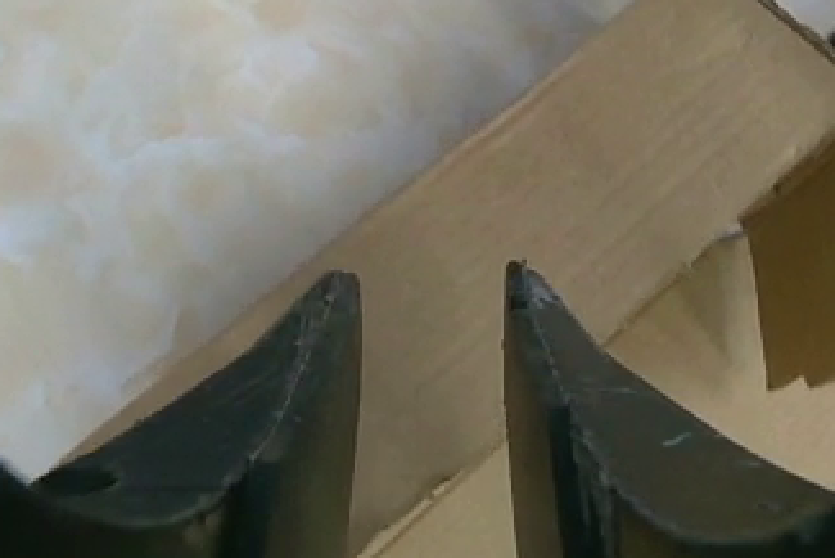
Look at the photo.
> How far forward, along the gripper's axis, is the box near (702, 178) from the tips of the jaws (millimeters)?
Looks like 47mm.
> lateral delta fingertips to the box near (702, 178)
I need it in millimeters.
Best guess: 55mm to the right.
